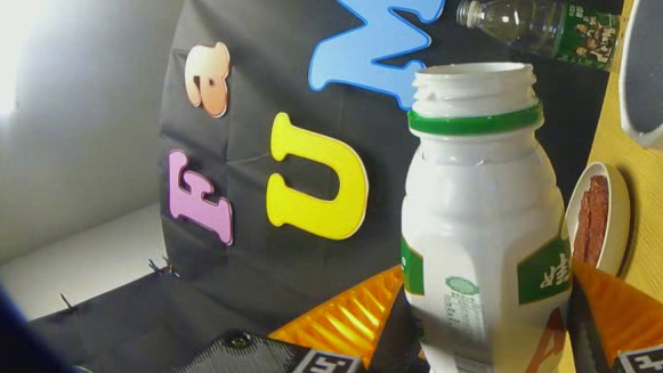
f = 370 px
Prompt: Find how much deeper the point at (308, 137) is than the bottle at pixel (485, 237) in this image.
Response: 30.2 in

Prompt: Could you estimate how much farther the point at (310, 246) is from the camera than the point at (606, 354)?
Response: 34.9 in

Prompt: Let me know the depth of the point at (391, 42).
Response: 27.9 in

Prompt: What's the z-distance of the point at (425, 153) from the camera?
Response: 3.9 in

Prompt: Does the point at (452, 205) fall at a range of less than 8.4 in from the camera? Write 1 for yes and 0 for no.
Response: 1

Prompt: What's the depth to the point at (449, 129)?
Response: 3.5 in

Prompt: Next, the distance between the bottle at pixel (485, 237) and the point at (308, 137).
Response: 30.9 in

